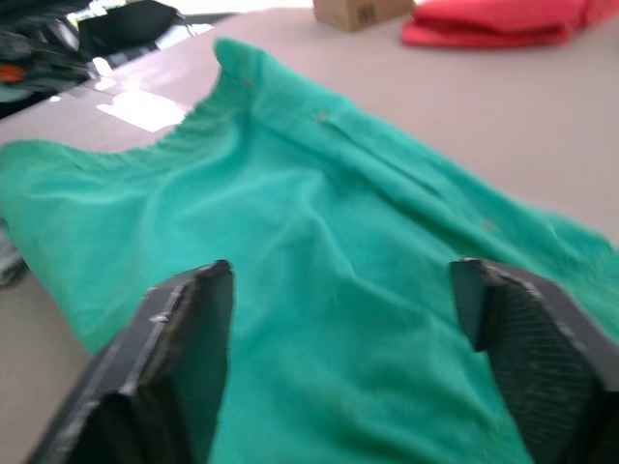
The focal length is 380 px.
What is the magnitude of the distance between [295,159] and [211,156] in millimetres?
64

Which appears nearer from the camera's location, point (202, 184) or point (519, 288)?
point (519, 288)

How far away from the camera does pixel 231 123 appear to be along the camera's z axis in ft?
0.969

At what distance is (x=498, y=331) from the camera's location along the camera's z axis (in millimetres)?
81

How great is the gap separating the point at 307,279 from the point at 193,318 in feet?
0.363

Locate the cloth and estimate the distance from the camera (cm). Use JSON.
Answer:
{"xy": [329, 291], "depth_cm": 16.9}

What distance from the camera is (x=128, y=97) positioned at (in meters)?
0.505

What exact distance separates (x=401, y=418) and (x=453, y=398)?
0.019 meters

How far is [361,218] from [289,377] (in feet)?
0.287

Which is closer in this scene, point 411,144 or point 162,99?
point 411,144

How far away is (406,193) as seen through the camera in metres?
0.192

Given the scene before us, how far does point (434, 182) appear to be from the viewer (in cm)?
19.7

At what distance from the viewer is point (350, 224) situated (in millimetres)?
198

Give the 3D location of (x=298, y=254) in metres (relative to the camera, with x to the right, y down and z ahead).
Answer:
(-0.005, 0.012, 0.186)

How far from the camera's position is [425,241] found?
0.177 metres

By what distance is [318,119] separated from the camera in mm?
244

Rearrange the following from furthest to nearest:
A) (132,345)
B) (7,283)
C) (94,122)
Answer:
(94,122), (7,283), (132,345)

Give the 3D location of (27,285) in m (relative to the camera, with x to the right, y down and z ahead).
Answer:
(-0.188, 0.037, 0.249)
